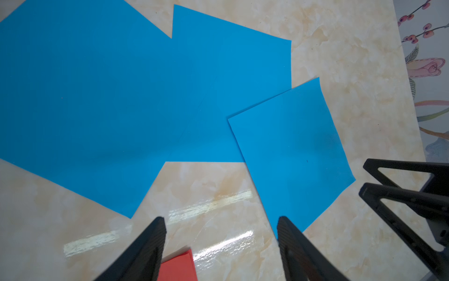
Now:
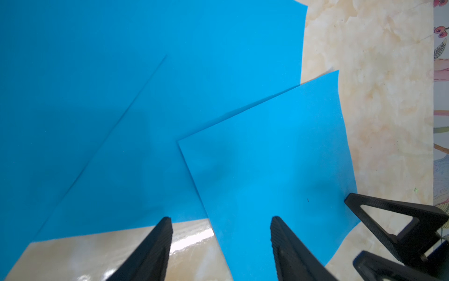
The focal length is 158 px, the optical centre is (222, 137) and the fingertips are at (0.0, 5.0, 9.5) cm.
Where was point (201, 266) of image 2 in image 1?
[241, 186]
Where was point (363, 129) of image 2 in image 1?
[344, 114]
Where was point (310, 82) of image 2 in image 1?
[299, 86]
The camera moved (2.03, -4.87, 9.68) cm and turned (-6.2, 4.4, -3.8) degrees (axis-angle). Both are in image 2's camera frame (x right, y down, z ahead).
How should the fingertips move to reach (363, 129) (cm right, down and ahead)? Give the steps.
In image 1: (344, 114)
Lens distortion: small
Without the rotation = (344, 114) rotated by (6.2, -4.4, 3.8) degrees = (329, 105)
Parallax in x = 329 - 363 = -34 px
Pixels from centre = 329 - 222 = 107 px
Depth = (focal length * move right - pixels from centre * move ahead) / parallax = (158 * 2.03 - 107 * 9.68) / (-34) = (320.74 - 1035.76) / (-34) = -715.02 / (-34) = 21.0 cm
Right of the camera = (x - centre x) * depth / focal length = (363 - 222) * 21.0 / 158 = 18.7 cm
Down from the camera = (y - centre y) * depth / focal length = (129 - 137) * 21.0 / 158 = -1.1 cm
From the fingertips = (right, down, depth) - fingertips = (18.7, -1.1, 21.0) - (0.0, 5.0, 9.5) = (18.7, -6.1, 11.5) cm
Between the fingers? no
